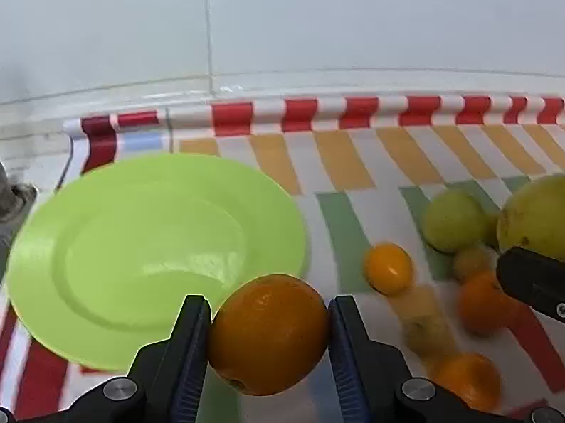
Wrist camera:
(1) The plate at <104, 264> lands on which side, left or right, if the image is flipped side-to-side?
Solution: Right
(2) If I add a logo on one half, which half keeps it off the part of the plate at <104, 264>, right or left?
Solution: Right
